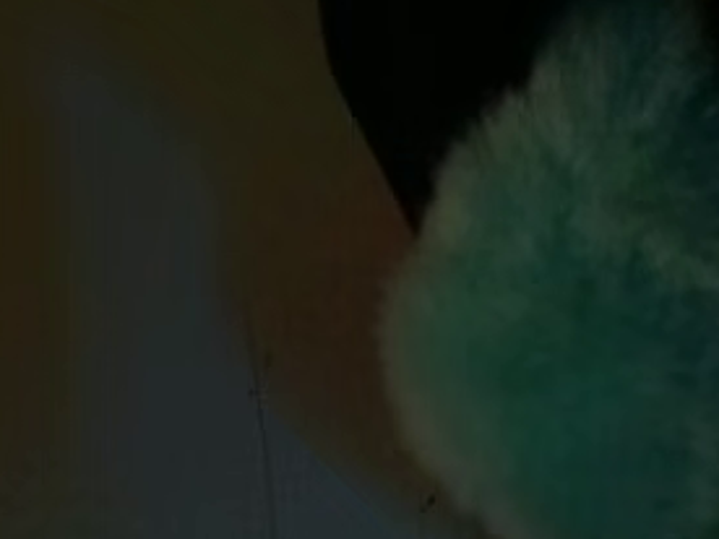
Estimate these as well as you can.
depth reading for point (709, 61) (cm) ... 7.3
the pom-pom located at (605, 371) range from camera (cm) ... 7.3
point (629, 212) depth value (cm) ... 7.2
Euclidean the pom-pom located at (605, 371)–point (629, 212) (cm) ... 1.1
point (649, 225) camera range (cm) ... 7.2
